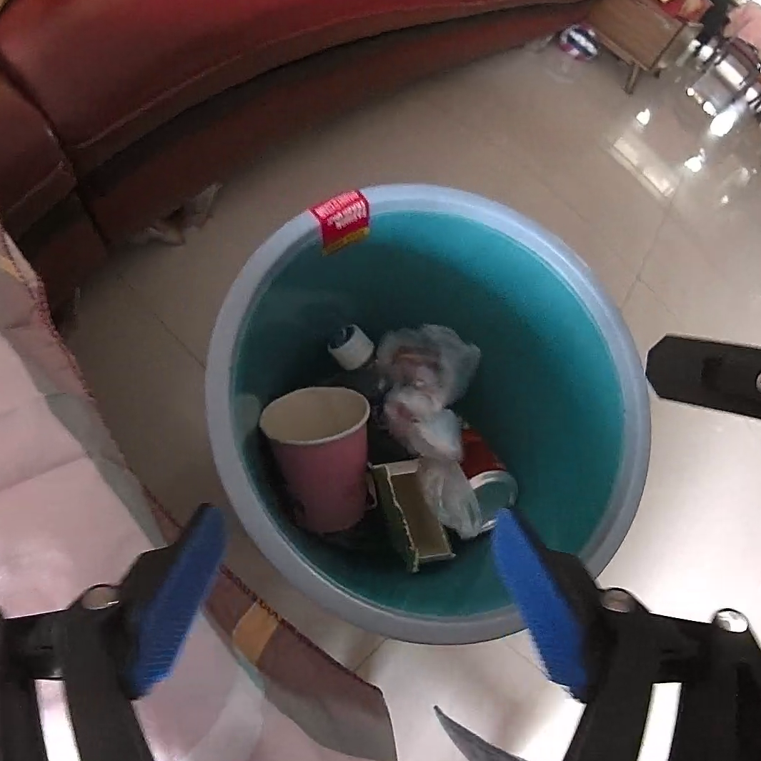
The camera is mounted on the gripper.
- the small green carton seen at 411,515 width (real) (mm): 29
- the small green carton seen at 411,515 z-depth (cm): 26.3
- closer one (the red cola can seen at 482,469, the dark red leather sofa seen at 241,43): red cola can
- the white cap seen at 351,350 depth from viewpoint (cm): 32.9
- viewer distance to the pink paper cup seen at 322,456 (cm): 26.6
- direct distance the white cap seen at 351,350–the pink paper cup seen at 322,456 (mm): 98
